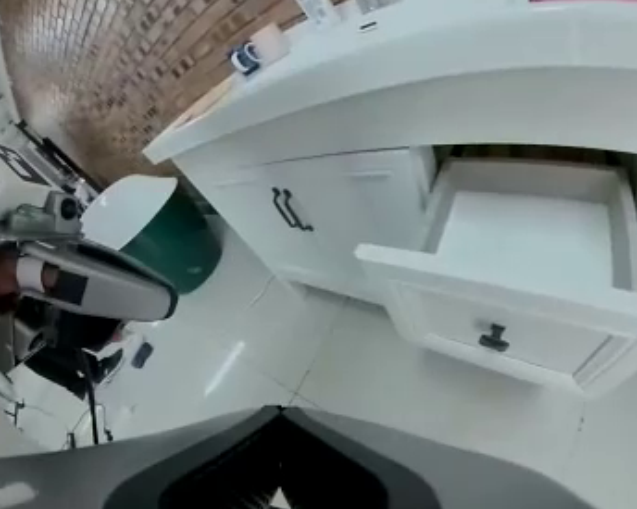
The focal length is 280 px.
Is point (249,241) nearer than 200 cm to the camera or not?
yes
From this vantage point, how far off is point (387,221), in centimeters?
About 51.6 cm.
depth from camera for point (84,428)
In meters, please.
About 1.161 m from the camera.
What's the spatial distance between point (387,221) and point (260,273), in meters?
Close to 1.018 m.
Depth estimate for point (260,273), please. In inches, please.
The camera is 56.1 in from point (260,273).
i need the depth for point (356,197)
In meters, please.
I'd estimate 0.508 m.
